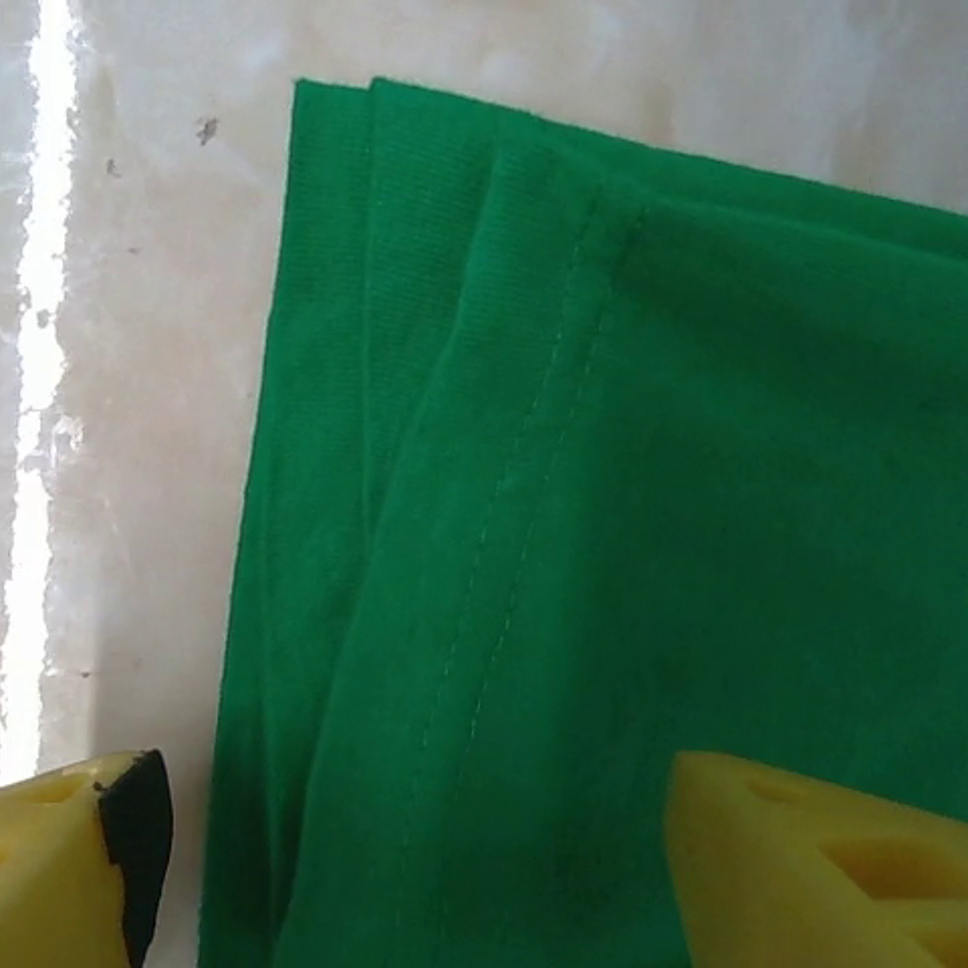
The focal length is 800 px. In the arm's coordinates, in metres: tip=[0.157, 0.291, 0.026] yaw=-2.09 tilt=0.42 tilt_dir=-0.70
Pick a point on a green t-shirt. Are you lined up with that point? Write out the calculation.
Green t-shirt: at (674, 505)
Spot straight below the gripper: (409, 759)
Error right in the image ≈ 0.037 m
Error up in the image ≈ 0.032 m
Image right, in the arm's axes = (cos(yaw), sin(yaw)) = (cos(-2.09), sin(-2.09)) = (-0.496, -0.868)
Image up, in the arm's axes = (-sin(yaw), cos(yaw)) = (0.868, -0.496)
Move = error right × image right + error up × image up = 0.037 × (-0.496, -0.868) + 0.032 × (0.868, -0.496) = (0.009, -0.048) m
New position = tip + move = (0.157, 0.291) + (0.009, -0.048) = (0.166, 0.243) m
Distance to move = √(0.009² + (-0.048)²) = 0.049 m
Lined up (within 0.02 m)? 0.049 ≥ 0.02, so no
